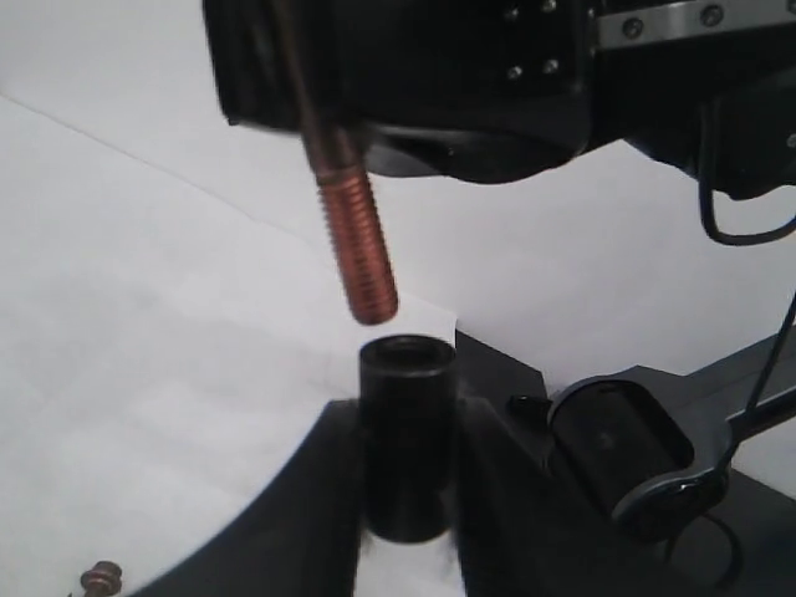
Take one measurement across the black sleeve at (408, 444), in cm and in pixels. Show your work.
Actual size ≈ 3.6 cm
Opposite edges: (408, 335), (408, 542)
Apparent size = 542 − 335 = 207 px
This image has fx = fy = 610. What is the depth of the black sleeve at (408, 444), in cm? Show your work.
Distance = focal length × actual size / apparent size = 610 × 3.6 / 207 = 10.6 cm
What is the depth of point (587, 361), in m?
0.683
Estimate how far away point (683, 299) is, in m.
0.638
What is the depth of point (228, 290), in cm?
53.2
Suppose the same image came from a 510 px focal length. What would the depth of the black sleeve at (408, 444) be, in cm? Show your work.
Distance = focal length × actual size / apparent size = 510 × 3.6 / 207 = 8.9 cm
